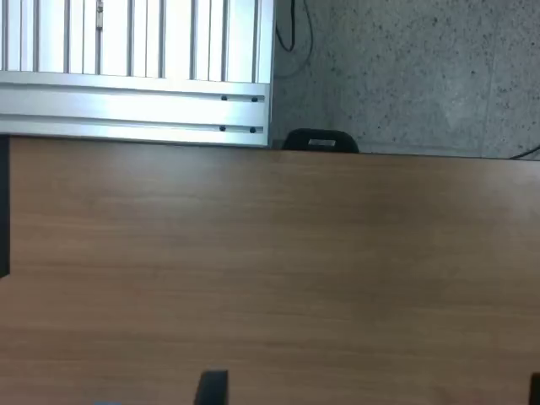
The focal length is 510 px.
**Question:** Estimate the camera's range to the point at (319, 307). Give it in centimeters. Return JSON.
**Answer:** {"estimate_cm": 57.6}

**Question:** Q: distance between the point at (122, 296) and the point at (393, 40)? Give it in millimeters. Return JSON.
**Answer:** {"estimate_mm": 994}

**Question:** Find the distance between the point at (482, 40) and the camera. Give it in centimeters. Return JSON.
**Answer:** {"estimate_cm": 128.9}

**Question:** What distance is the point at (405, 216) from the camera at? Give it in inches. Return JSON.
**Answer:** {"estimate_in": 22.3}

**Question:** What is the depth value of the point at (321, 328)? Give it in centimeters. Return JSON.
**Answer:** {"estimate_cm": 57.8}

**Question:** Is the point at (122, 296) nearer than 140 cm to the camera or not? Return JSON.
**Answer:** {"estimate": true}

